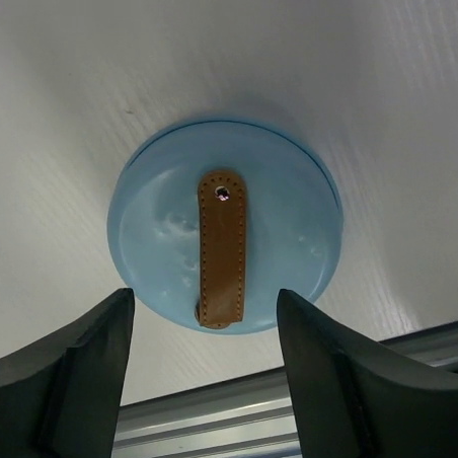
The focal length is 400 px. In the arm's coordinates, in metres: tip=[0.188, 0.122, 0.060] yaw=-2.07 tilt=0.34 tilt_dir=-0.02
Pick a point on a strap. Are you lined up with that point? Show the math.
Strap: pixel (222, 187)
Spot straight below the gripper: (212, 272)
Gap right in the picture ≈ 0.002 m
Gap up in the picture ≈ 0.034 m
Picture right, in the arm's axes = (cos(yaw), sin(yaw)) = (cos(-2.07), sin(-2.07)) = (-0.479, -0.878)
Picture up, in the arm's axes = (-sin(yaw), cos(yaw)) = (0.878, -0.479)
Move = gap right × picture right + gap up × picture up = 0.002 × (-0.479, -0.878) + 0.034 × (0.878, -0.479) = (0.029, -0.018) m
Goal = tip + move = (0.188, 0.122) + (0.029, -0.018) = (0.217, 0.104) m
Distance to move = √(0.029² + (-0.018)²) = 0.034 m
Lined up (within 0.02 m)? 0.034 ≥ 0.02, so no
